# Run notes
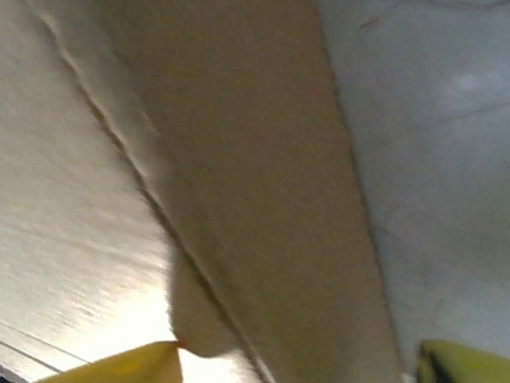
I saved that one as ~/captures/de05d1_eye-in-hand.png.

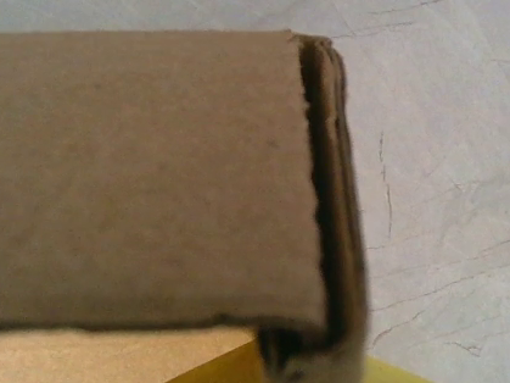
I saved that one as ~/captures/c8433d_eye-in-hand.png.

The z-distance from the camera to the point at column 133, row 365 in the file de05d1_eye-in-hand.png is 8.2 cm.
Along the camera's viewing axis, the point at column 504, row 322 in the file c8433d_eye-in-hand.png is 22.4 cm out.
